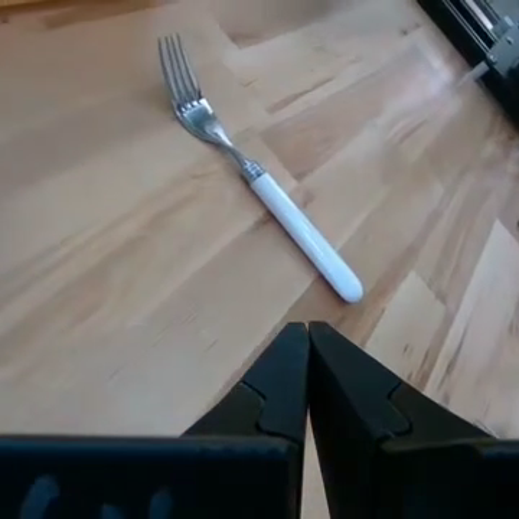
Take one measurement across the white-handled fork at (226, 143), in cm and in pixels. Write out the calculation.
True span ≈ 17.2 cm
Edges: (159, 52), (344, 301)
Span in pixels = √((344 − 159)² + (301 − 52)²) = 310 px
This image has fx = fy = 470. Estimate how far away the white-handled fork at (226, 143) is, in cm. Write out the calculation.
Distance = focal length × true span / span in pixels = 470 × 17.2 / 310 = 26.1 cm
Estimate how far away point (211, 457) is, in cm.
3.4
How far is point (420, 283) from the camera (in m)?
0.301
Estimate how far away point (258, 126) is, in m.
0.281
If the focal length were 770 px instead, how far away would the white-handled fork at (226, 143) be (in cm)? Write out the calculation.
Distance = focal length × true span / span in pixels = 770 × 17.2 / 310 = 42.7 cm
